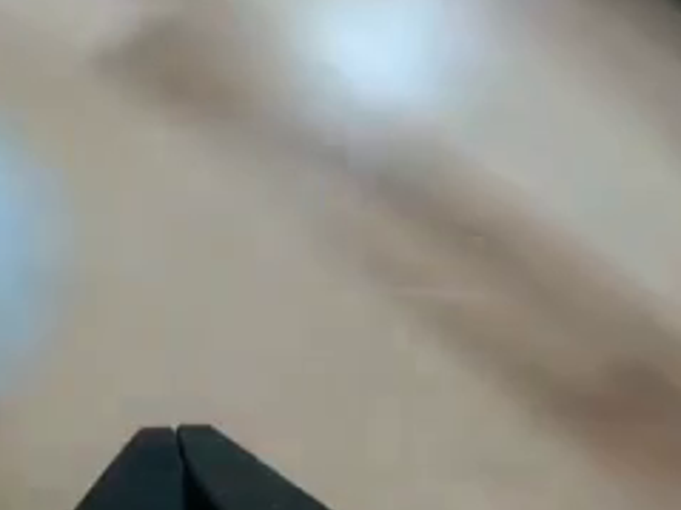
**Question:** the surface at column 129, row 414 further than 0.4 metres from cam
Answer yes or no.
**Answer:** no

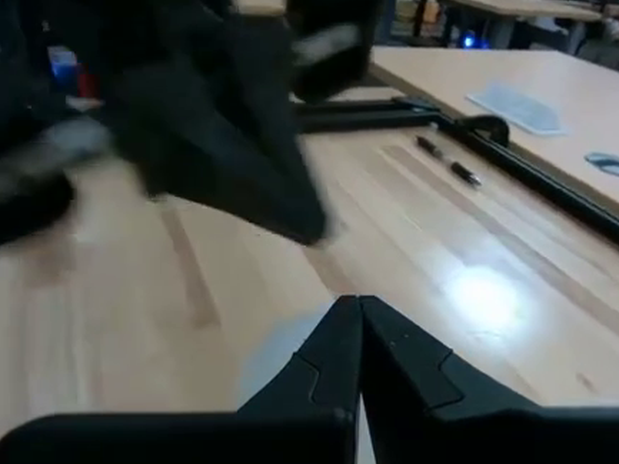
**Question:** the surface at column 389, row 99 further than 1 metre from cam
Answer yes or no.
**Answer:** no

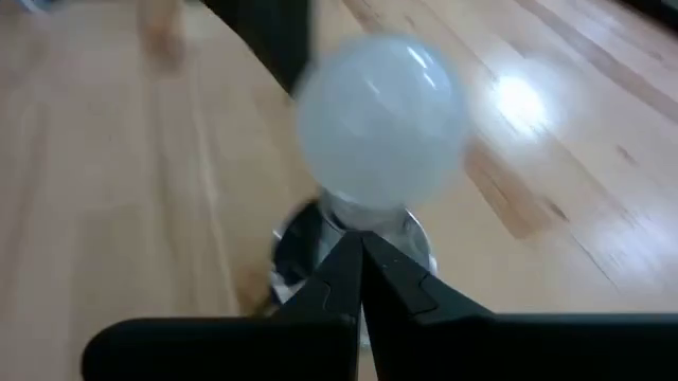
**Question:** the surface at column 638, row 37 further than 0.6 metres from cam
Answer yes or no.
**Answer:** no

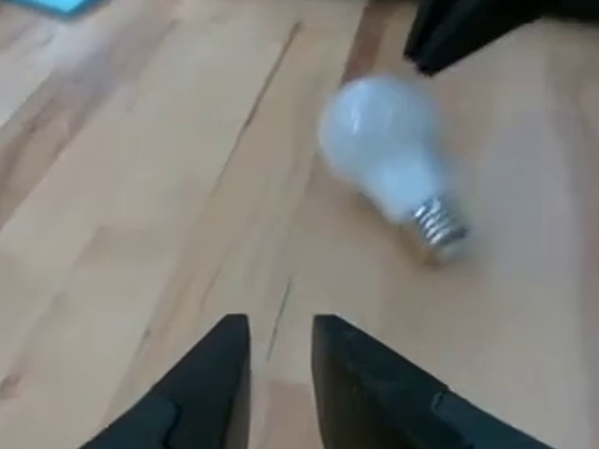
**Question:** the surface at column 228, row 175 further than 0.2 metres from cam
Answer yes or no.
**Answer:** yes

